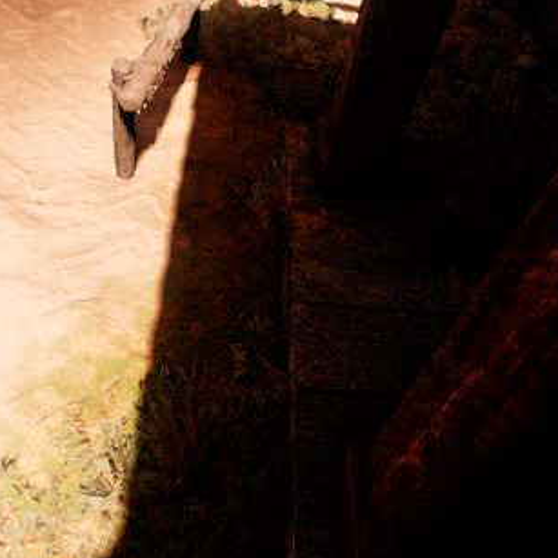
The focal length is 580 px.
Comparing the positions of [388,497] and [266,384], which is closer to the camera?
[388,497]

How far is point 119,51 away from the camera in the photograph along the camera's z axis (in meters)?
4.89

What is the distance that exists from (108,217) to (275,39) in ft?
8.52

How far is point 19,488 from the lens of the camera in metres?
2.84

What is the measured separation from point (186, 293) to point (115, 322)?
436mm

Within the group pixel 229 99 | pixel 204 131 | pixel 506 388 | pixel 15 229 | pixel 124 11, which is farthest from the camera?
pixel 124 11

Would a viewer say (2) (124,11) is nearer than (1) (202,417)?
No

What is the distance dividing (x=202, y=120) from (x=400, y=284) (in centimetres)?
259

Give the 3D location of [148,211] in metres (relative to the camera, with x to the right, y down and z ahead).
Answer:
(-0.88, -0.47, 3.90)

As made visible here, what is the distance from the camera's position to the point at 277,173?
169 inches

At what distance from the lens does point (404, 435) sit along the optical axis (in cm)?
157

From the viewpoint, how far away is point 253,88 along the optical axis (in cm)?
485

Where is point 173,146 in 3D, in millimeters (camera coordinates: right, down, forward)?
(-800, -1022, 4303)

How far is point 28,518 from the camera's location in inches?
108

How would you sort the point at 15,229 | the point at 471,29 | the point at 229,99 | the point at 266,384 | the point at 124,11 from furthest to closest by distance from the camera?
the point at 471,29 → the point at 124,11 → the point at 229,99 → the point at 15,229 → the point at 266,384

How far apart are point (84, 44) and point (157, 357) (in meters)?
3.11

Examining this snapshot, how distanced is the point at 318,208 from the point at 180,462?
4.39ft

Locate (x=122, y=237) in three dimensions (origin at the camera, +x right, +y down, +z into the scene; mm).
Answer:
(-1003, -293, 3758)

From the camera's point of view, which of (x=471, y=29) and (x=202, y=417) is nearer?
(x=202, y=417)

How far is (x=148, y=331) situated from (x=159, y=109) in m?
2.02

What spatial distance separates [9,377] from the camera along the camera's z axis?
10.3ft

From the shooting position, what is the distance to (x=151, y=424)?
2.87 meters

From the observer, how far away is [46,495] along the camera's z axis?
278cm
